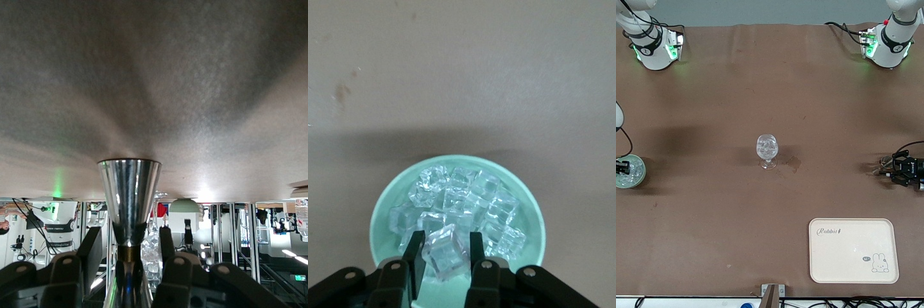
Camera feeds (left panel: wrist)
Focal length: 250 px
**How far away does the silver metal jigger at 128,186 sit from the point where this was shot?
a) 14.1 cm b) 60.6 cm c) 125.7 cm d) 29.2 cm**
a

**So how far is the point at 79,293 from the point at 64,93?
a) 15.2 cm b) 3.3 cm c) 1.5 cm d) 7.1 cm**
d

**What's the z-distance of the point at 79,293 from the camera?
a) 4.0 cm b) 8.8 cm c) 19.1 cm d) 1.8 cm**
b

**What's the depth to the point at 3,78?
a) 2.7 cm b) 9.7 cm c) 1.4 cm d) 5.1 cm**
d

